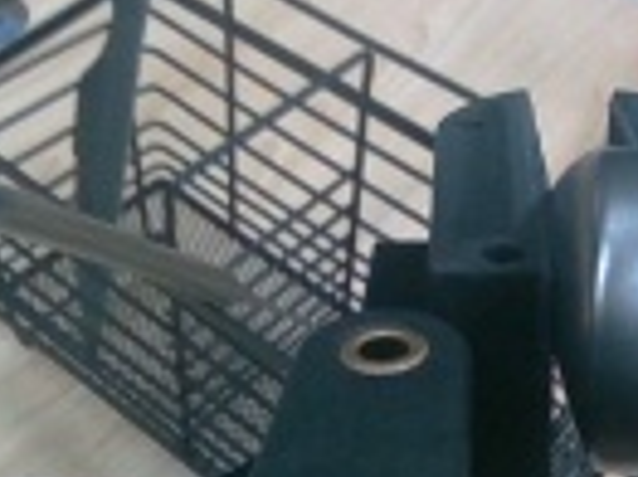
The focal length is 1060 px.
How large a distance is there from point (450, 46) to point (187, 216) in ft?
0.562

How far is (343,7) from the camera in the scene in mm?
549

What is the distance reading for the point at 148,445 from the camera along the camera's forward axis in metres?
0.378

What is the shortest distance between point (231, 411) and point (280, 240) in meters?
0.089

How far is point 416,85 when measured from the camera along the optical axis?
1.675ft

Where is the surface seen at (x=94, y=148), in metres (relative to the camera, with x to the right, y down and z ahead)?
(-0.070, -0.029, 0.349)

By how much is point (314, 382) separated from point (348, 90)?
24.2 centimetres

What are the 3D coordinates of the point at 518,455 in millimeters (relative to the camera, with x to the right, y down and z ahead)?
(17, 18, 87)

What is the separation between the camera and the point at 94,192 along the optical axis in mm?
352

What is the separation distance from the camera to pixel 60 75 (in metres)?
0.505

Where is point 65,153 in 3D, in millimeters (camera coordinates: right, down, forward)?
(-106, -37, 471)

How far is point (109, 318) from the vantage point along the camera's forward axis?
0.382 meters

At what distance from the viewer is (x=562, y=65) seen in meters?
0.523

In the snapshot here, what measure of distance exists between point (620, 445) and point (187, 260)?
0.543 ft

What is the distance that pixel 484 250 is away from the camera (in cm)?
8.6

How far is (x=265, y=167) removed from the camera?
466 mm

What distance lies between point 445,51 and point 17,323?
246 millimetres
